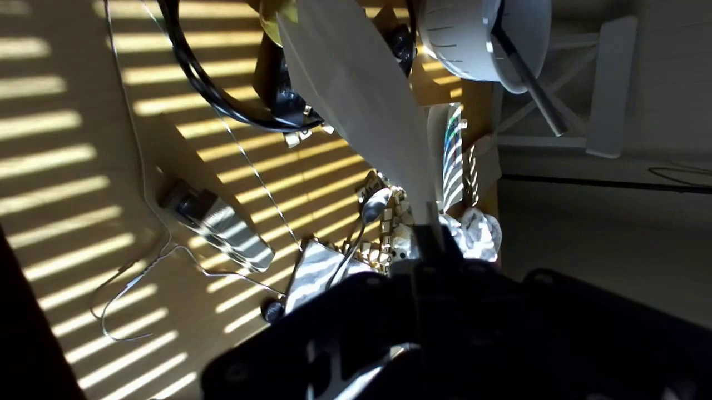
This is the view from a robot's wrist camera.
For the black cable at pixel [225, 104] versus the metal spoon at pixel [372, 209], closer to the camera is the black cable.
